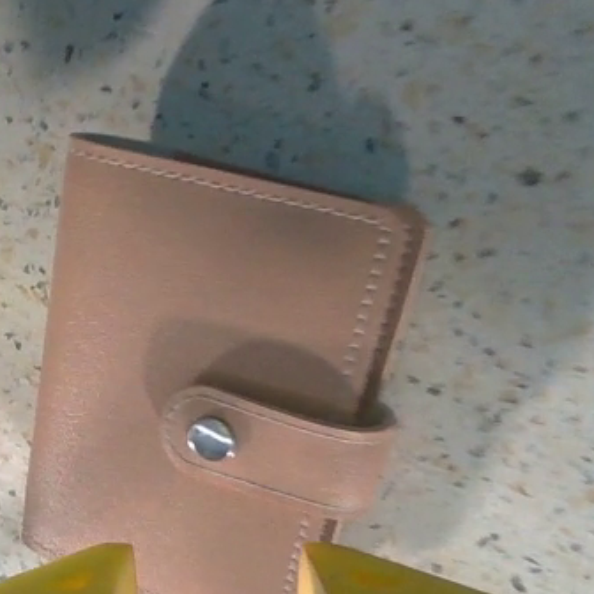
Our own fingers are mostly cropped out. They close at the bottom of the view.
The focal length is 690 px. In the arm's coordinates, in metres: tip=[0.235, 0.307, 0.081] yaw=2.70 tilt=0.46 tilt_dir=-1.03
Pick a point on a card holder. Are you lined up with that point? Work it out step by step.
Card holder: at (221, 350)
Going straight down, the gripper lands at: (307, 448)
Error right in the image ≈ -0.018 m
Error up in the image ≈ 0.019 m
Image right, in the arm's axes = (cos(yaw), sin(yaw)) = (cos(2.70), sin(2.70)) = (-0.904, 0.427)
Image up, in the arm's axes = (-sin(yaw), cos(yaw)) = (-0.427, -0.904)
Move = error right · image right + error up · image up = -0.018 · (-0.904, 0.427) + 0.019 · (-0.427, -0.904) = (0.008, -0.025) m
New position = tip + move = (0.235, 0.307) + (0.008, -0.025) = (0.243, 0.282) m
Length of the move = √(0.008² + (-0.025)²) = 0.026 m
Lined up (within 0.02 m)? 0.026 ≥ 0.02, so no
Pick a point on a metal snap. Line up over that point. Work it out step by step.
Metal snap: at (209, 441)
Going straight down, the gripper lands at: (307, 448)
Error right in the image ≈ -0.020 m
Error up in the image ≈ 0.000 m
Image right, in the arm's axes = (cos(yaw), sin(yaw)) = (cos(2.70), sin(2.70)) = (-0.904, 0.427)
Image up, in the arm's axes = (-sin(yaw), cos(yaw)) = (-0.427, -0.904)
Move = error right · image right + error up · image up = -0.020 · (-0.904, 0.427) + 0.000 · (-0.427, -0.904) = (0.018, -0.009) m
New position = tip + move = (0.235, 0.307) + (0.018, -0.009) = (0.253, 0.298) m
Length of the move = √(0.018² + (-0.009)²) = 0.02012 m
Already lined up (within 0.02 m)? 0.02012 ≥ 0.02, so no
